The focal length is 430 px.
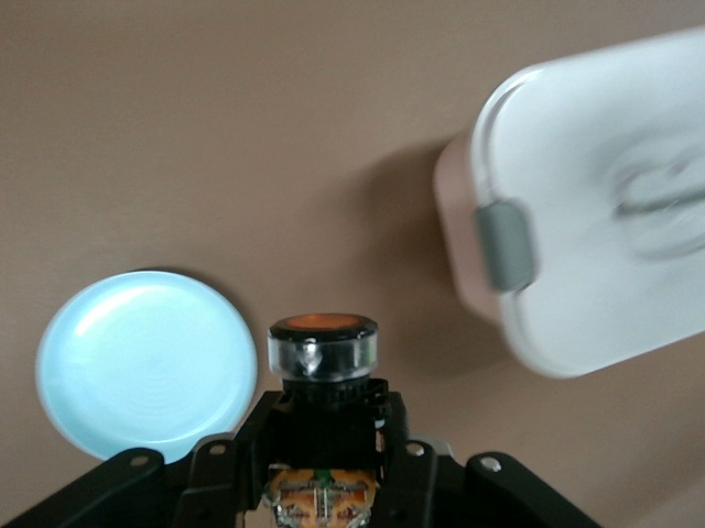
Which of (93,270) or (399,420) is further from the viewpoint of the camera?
(93,270)

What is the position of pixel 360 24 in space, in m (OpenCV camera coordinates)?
(0.005, -0.242, 0.419)

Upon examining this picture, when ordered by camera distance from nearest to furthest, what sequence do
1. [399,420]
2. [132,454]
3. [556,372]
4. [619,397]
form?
[132,454] < [399,420] < [556,372] < [619,397]

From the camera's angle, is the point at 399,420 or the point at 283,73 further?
the point at 283,73

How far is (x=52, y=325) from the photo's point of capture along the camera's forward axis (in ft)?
1.219

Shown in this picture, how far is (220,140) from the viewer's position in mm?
402

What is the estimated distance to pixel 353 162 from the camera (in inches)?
16.93

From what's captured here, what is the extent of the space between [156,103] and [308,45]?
0.503 feet

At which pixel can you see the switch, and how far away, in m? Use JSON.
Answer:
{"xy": [323, 338], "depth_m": 0.131}

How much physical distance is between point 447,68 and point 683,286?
0.298 metres

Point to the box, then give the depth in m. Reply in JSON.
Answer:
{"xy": [595, 186], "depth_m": 0.316}

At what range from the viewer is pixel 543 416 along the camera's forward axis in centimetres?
50.7

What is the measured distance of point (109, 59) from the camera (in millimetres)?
376

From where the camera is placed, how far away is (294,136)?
1.365 feet

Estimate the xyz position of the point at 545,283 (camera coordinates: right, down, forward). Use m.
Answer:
(0.140, 0.011, 0.314)

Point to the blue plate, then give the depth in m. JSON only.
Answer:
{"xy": [132, 363], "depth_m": 0.397}

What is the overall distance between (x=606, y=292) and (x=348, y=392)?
275mm

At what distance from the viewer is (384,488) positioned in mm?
93

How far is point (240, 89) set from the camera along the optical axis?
0.402m

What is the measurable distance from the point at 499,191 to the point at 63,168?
0.371 meters
